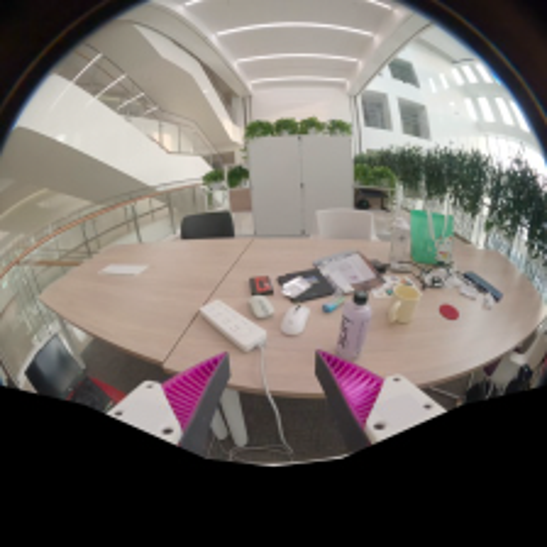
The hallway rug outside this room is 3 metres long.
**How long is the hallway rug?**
The hallway rug is 3 metres long.

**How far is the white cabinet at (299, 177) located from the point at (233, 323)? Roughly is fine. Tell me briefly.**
Estimated: 2.82 metres.

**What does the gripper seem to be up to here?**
Possibly about to pick something up from the table

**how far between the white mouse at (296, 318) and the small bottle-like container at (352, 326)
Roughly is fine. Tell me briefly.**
0.19 metres

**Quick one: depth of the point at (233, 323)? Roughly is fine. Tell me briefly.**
Close to 0.56 metres.

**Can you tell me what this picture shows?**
A two-fingered gripper with pink inner pads faces a cluttered wooden table in a bright, modern building with plants and white cabinets.

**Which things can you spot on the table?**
Power strip, computer mouse, bottle, mug, papers, cables

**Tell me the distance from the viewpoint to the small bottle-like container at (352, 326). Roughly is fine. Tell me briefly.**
Estimated at 0.41 metres.

